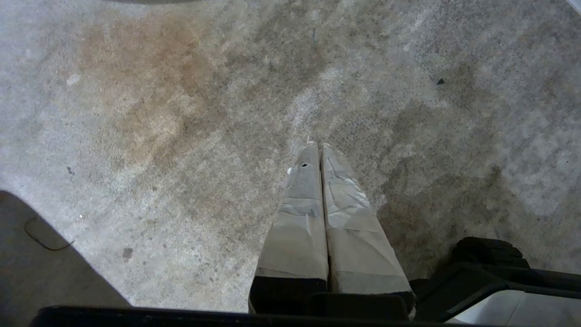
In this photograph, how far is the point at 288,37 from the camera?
0.54 meters

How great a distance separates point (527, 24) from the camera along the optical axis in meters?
0.53

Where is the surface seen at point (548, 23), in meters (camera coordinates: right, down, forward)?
(0.468, -0.263, 0.528)

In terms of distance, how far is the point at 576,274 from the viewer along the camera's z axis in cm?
35.5

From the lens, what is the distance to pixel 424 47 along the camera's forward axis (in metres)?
0.53

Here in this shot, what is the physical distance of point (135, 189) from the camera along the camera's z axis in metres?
0.56

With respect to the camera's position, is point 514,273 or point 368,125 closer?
point 514,273

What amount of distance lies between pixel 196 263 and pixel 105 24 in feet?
1.56

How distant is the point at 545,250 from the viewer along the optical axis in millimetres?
555

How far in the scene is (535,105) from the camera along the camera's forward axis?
0.54m

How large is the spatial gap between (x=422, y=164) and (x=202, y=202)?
0.42 meters

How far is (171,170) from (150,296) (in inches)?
9.79

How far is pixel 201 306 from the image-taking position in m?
0.56

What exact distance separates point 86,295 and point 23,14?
1.777ft

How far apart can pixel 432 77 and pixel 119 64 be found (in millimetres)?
580

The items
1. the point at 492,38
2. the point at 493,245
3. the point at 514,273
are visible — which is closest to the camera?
the point at 514,273

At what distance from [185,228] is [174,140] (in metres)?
0.17

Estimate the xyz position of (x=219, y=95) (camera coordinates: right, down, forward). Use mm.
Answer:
(-130, -135, 544)

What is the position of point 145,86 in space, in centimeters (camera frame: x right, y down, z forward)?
(-26.8, -15.3, 54.5)

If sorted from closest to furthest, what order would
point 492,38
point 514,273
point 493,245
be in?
point 514,273
point 493,245
point 492,38

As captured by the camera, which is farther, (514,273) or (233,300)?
(233,300)

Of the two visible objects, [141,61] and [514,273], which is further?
[141,61]

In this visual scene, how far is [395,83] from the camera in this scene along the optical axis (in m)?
0.54
